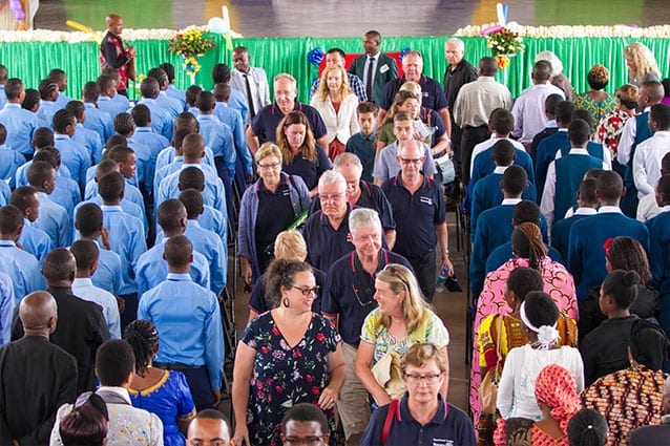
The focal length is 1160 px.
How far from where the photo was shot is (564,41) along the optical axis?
16.2 meters

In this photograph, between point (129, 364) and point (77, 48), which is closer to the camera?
point (129, 364)

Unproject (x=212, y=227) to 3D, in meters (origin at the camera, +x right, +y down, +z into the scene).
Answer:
(-0.94, 0.03, 8.95)

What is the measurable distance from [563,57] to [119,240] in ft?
30.9

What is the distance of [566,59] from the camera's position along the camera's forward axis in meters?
16.3

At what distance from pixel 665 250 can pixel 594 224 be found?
2.01 feet

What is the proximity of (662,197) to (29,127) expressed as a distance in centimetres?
689

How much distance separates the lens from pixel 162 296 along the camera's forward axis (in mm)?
7125

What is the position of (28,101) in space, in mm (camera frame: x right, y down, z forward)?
(-3280, -1305, 12445)

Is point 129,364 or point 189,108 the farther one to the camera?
point 189,108

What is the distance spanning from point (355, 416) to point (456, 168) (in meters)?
6.70

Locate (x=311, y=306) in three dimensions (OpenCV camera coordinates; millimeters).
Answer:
(-146, 518, 7156)

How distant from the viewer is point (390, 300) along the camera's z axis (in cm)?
641

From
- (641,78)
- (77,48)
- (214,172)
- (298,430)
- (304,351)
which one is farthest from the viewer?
(77,48)

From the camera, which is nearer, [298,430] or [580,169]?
[298,430]

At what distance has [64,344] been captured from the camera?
687 centimetres

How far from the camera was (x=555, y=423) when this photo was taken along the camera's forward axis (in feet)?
18.4

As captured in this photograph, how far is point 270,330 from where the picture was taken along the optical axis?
251 inches

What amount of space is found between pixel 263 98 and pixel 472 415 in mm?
7537

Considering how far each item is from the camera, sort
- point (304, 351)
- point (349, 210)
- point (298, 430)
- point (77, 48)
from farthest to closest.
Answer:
1. point (77, 48)
2. point (349, 210)
3. point (304, 351)
4. point (298, 430)

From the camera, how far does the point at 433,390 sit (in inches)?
217

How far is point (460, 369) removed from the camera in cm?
937

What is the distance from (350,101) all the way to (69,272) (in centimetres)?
555
